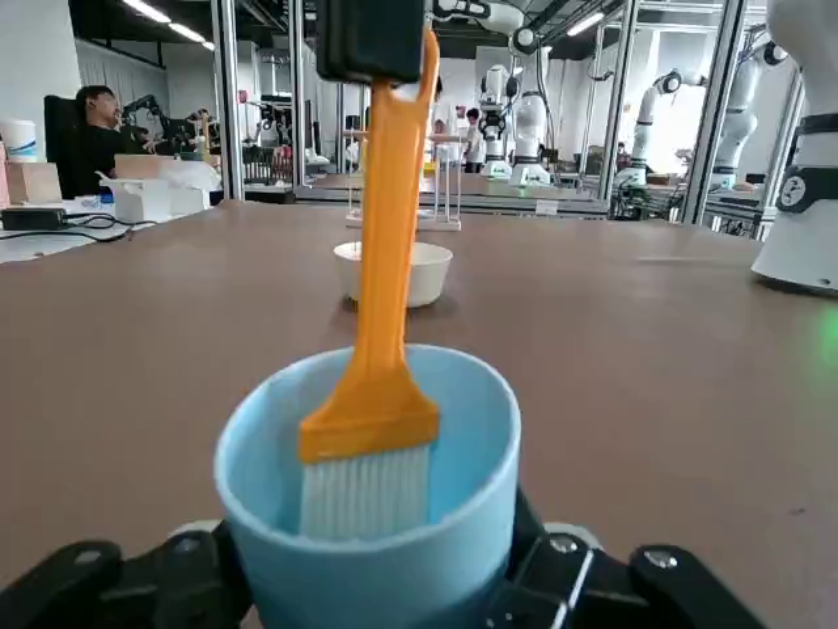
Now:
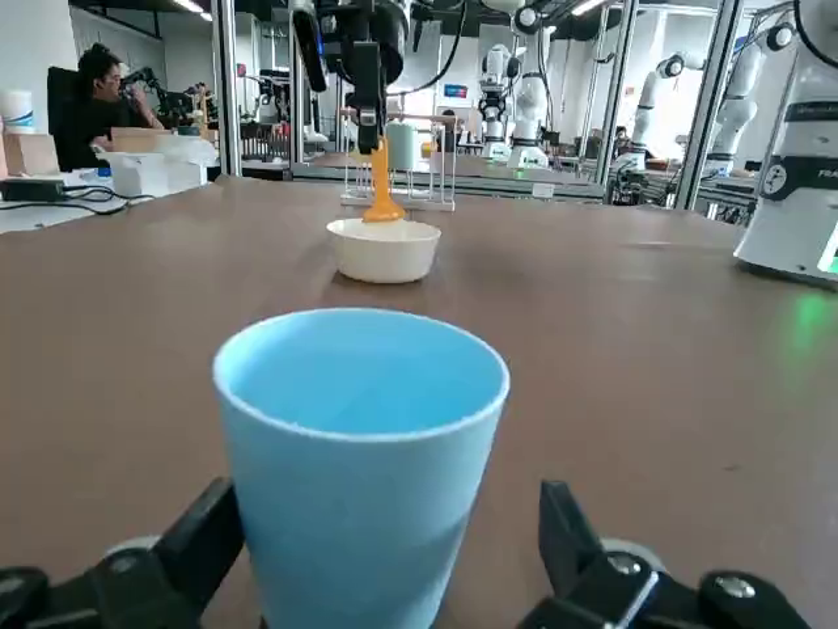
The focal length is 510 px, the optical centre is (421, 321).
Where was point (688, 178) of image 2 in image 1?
[694, 193]
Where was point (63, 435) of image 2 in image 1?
[52, 490]
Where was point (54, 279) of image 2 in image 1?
[51, 311]
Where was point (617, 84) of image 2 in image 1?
[617, 101]
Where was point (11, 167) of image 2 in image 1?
[13, 195]
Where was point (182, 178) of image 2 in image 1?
[185, 203]
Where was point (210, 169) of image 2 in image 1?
[212, 194]
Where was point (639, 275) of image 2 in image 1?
[657, 293]
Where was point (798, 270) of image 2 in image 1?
[822, 284]
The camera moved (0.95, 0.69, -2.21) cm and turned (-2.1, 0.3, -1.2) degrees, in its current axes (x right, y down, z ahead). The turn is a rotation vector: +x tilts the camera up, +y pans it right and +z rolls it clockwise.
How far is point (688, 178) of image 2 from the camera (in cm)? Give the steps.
Same point in image 1: (694, 193)
Lens distortion: small
Without the rotation = (694, 193) rotated by (2.1, -0.3, 1.2) degrees = (696, 179)
Parallax in x = 696 − 688 = 8 px, too small to triangulate
Estimated depth ≈ 130.4 cm
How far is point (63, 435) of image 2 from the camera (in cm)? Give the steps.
Same point in image 1: (52, 490)
Lens distortion: small
Without the rotation = (52, 490) rotated by (2.1, -0.3, 1.2) degrees = (49, 462)
Parallax in y = 462 − 435 = 27 px
Pixels from centre = 462 − 321 = 141 px
Depth = (focal length × move down − pixels from centre × move ahead) ÷ parallax = (510 × 0.69 − 141 × (-2.21)) ÷ 27 = (351.9 − (-311.61)) ÷ 27 = 663.51 ÷ 27 = 24.6 cm
